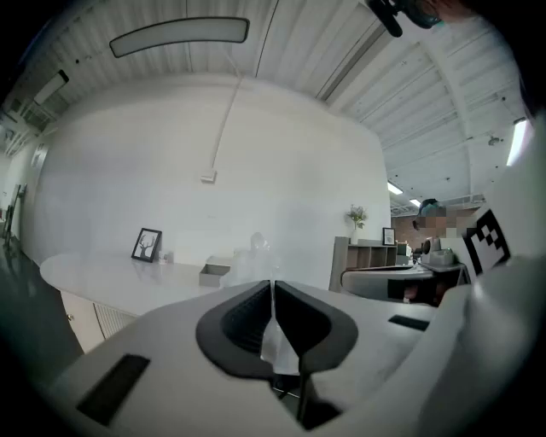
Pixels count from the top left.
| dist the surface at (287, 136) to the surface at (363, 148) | 99.9cm |
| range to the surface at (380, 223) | 116.6cm |
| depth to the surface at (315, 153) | 100.5cm |
